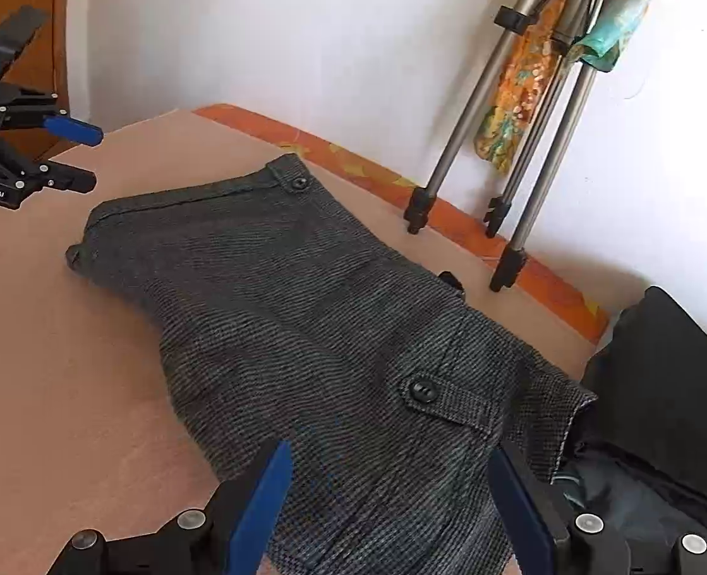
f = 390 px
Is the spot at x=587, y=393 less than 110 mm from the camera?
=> nope
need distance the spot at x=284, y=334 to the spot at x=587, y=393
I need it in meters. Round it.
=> roughly 0.19 m
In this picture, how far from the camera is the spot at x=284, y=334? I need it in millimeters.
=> roughly 242 mm
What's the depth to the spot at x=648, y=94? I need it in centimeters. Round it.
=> roughly 26 cm
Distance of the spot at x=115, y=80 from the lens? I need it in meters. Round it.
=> roughly 1.04 m
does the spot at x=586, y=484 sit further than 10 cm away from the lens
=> yep
